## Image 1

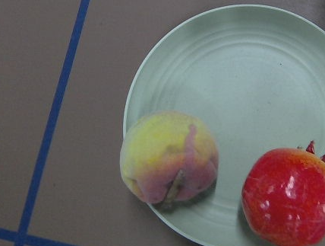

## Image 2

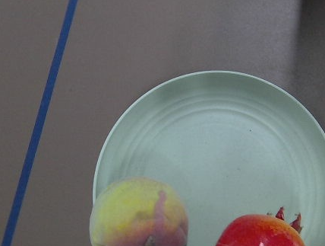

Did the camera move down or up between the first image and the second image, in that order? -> up
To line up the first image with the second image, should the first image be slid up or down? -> down
